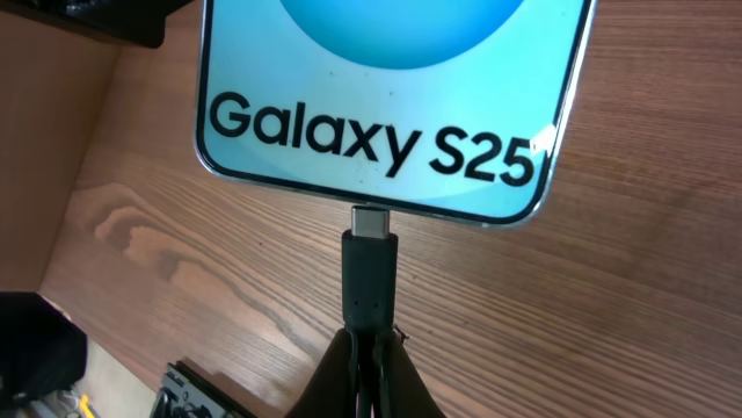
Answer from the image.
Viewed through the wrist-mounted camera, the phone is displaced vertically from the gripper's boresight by 2.3 inches up.
